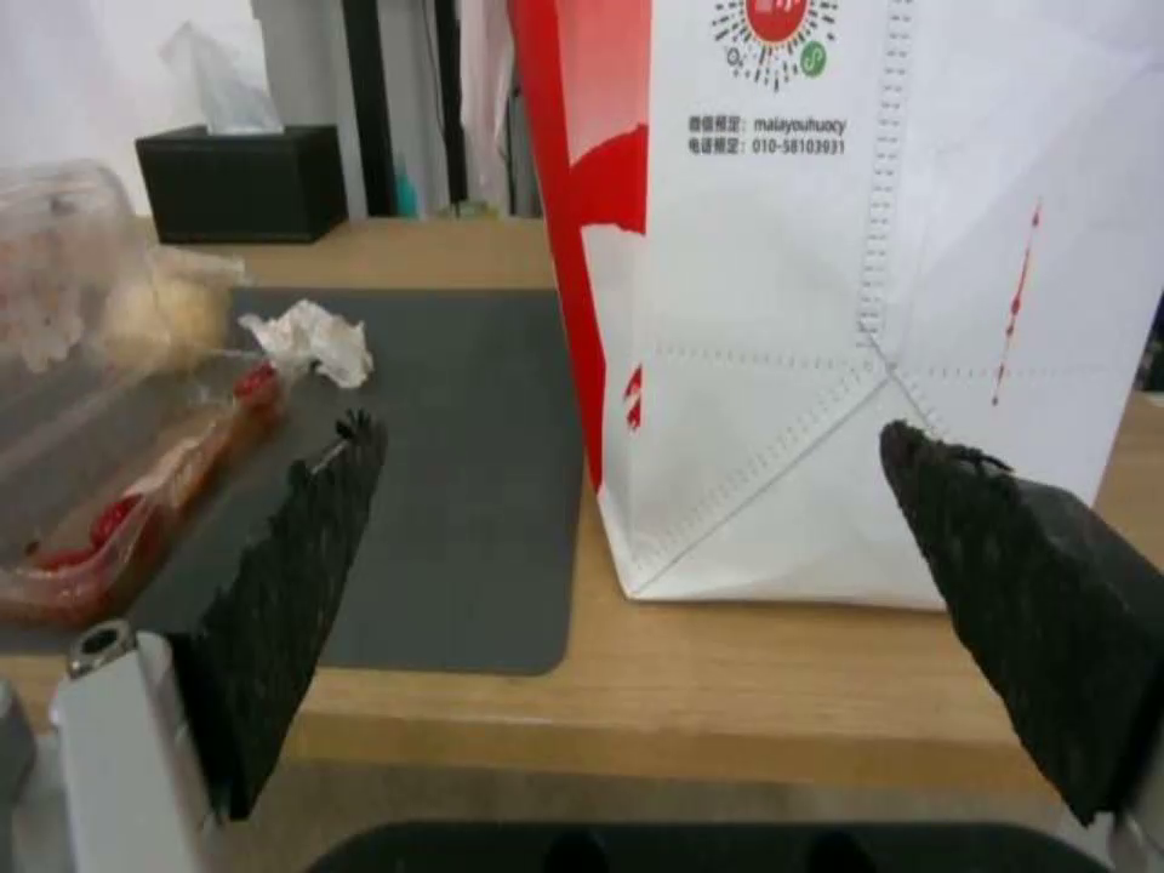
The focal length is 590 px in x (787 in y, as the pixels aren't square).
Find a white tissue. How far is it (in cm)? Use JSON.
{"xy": [304, 337], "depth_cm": 45.6}
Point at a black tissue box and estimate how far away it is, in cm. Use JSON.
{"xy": [252, 186], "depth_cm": 73.8}
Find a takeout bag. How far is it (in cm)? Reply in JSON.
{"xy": [838, 216], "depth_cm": 22.4}
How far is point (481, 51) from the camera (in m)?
0.314
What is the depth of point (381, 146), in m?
0.959
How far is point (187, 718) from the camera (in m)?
0.074
